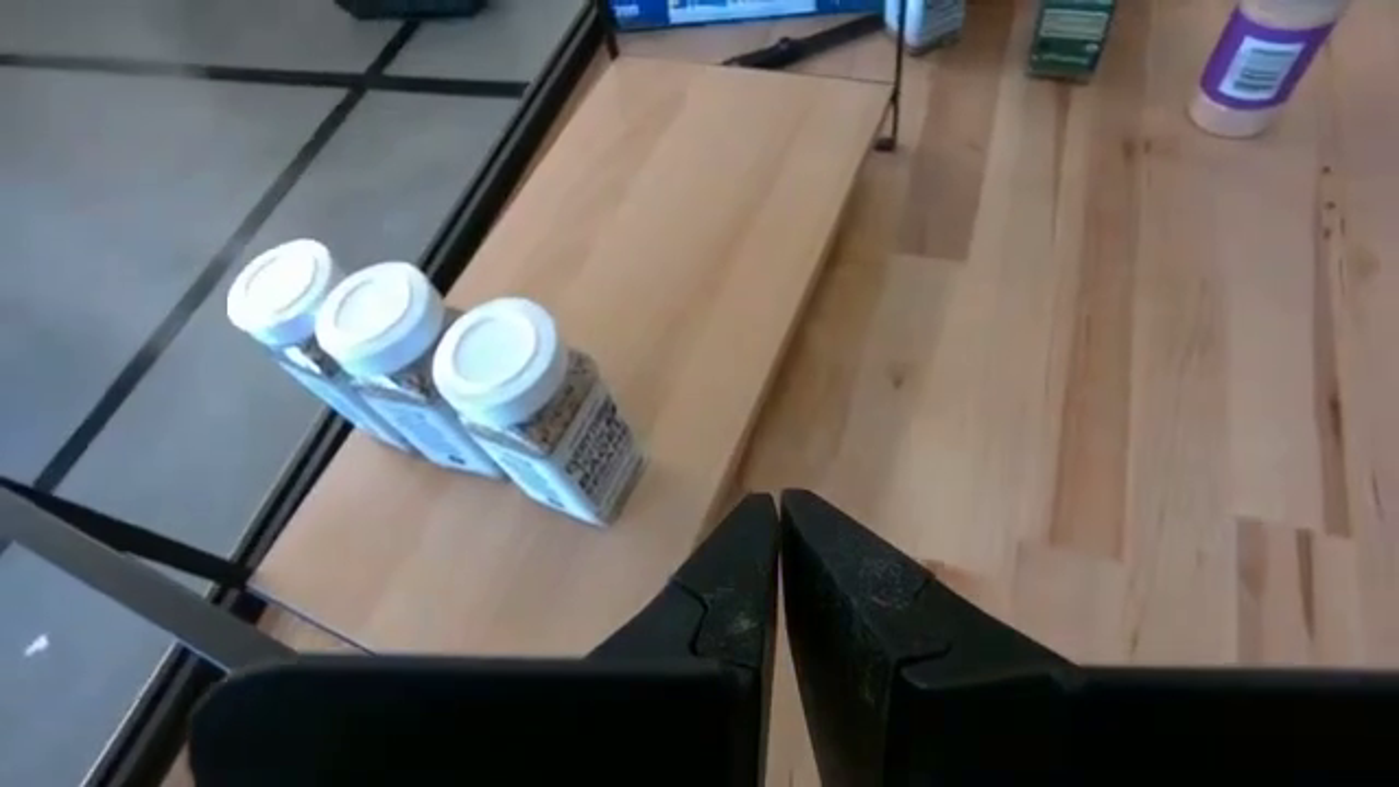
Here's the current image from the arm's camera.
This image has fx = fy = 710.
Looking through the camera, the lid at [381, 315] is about 26 cm away.
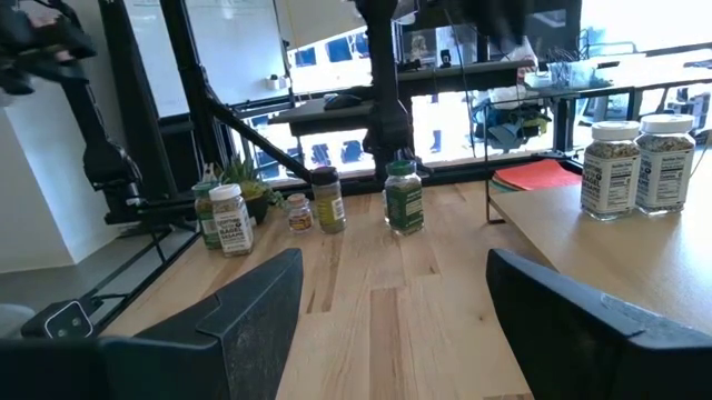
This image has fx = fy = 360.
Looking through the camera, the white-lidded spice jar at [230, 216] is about 55 cm away.
